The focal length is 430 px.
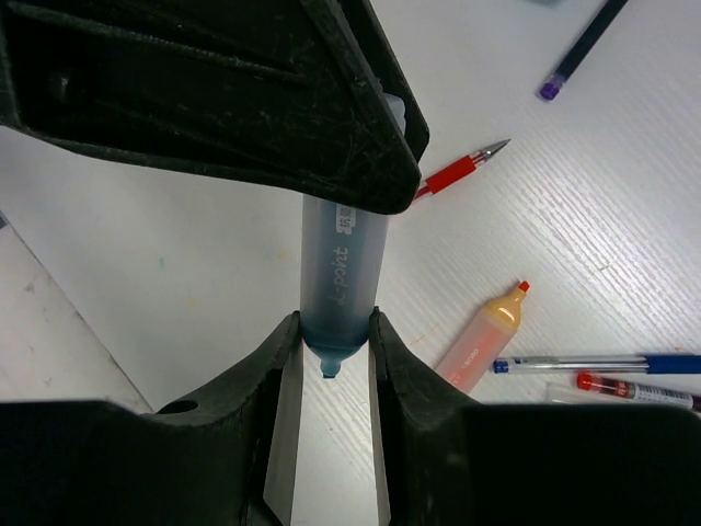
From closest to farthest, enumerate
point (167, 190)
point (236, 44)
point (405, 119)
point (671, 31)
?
point (236, 44) → point (405, 119) → point (671, 31) → point (167, 190)

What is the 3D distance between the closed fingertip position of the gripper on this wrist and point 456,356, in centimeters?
13.3

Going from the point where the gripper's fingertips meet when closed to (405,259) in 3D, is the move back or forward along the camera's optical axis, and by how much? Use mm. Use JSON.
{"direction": "forward", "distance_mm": 119}

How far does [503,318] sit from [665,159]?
0.127 m

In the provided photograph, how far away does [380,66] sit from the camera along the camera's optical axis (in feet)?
0.332

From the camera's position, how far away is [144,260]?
299mm

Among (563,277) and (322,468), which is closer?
(563,277)

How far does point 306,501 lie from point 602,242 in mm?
248

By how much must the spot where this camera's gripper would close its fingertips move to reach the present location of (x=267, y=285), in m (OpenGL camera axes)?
(-0.050, 0.006, -0.135)

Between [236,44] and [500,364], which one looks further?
[500,364]

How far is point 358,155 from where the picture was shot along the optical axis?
95 mm

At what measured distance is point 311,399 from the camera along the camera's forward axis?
283 mm

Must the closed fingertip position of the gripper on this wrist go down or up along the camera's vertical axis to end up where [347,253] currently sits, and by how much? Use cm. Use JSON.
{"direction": "up", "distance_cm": 2.3}

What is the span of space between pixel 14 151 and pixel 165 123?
0.308 meters

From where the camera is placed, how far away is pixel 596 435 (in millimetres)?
32

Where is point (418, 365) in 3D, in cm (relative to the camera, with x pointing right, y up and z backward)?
(1.5, -2.2, -9.6)

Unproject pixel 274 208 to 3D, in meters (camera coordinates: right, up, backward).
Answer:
(-0.051, 0.037, -0.281)

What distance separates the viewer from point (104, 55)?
8.2cm

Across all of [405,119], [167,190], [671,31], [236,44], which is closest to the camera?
[236,44]

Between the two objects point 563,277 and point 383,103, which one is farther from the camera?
point 563,277

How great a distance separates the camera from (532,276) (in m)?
0.256

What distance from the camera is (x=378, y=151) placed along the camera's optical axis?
0.309 ft

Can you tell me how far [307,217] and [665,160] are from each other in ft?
0.745

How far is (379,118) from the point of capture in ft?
0.292

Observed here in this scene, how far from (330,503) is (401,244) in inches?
6.94

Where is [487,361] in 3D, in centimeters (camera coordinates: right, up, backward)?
(7.9, -5.6, -25.2)

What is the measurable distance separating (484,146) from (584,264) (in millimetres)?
91
